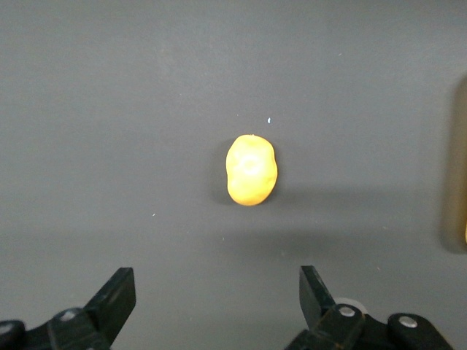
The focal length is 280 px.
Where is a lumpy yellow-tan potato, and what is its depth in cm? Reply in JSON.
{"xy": [250, 162], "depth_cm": 35.7}
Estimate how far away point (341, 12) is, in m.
0.362
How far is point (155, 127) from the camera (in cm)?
39.7
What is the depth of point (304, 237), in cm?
42.2
